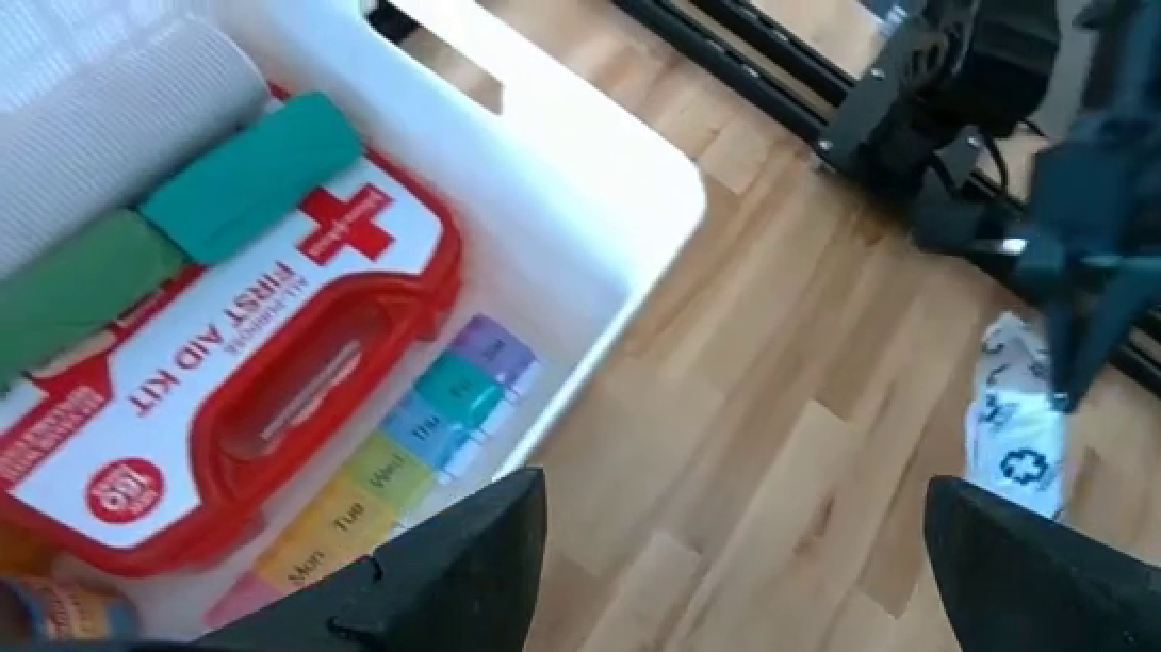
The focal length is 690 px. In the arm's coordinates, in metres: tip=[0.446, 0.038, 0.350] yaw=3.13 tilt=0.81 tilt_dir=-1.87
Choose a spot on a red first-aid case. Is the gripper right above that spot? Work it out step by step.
Red first-aid case: pixel (233, 405)
Going straight down, the gripper lands at: (544, 647)
Error right in the picture: about -0.166 m
Error up in the picture: about 0.103 m
Picture right, in the arm's axes = (cos(yaw), sin(yaw)) = (cos(3.13), sin(3.13)) = (-1.000, 0.012)
Picture up, in the arm's axes = (-sin(yaw), cos(yaw)) = (-0.012, -1.000)
Move = error right * picture right + error up * picture up = -0.166 * (-1.000, 0.012) + 0.103 * (-0.012, -1.000) = (0.165, -0.105) m
Goal = tip + move = (0.446, 0.038) + (0.165, -0.105) = (0.611, -0.067) m
Distance to move = sqrt(0.165^2 + (-0.105)^2) = 0.196 m
Lined up (within 0.02 m)? 0.196 >= 0.02, so no
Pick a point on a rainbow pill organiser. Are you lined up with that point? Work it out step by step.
Rainbow pill organiser: pixel (435, 427)
Going straight down, the gripper lands at: (544, 647)
Error right in the picture: about -0.075 m
Error up in the picture: about 0.122 m
Picture right, in the arm's axes = (cos(yaw), sin(yaw)) = (cos(3.13), sin(3.13)) = (-1.000, 0.012)
Picture up, in the arm's axes = (-sin(yaw), cos(yaw)) = (-0.012, -1.000)
Move = error right * picture right + error up * picture up = -0.075 * (-1.000, 0.012) + 0.122 * (-0.012, -1.000) = (0.074, -0.123) m
Goal = tip + move = (0.446, 0.038) + (0.074, -0.123) = (0.520, -0.085) m
Distance to move = sqrt(0.074^2 + (-0.123)^2) = 0.144 m
Lined up (within 0.02 m)? 0.144 >= 0.02, so no
